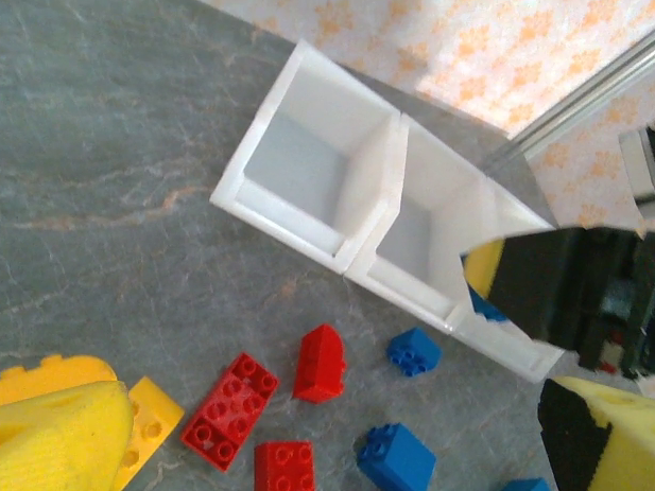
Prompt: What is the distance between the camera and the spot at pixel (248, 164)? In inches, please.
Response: approximately 14.8 in

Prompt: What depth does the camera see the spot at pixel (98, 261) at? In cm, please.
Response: approximately 26.6 cm

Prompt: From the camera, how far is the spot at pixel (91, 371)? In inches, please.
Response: approximately 8.2 in

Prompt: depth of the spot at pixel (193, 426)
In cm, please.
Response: approximately 23.4 cm

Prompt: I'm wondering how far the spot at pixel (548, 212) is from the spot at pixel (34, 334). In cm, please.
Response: approximately 74.6 cm

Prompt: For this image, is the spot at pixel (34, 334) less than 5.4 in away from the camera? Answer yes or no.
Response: no

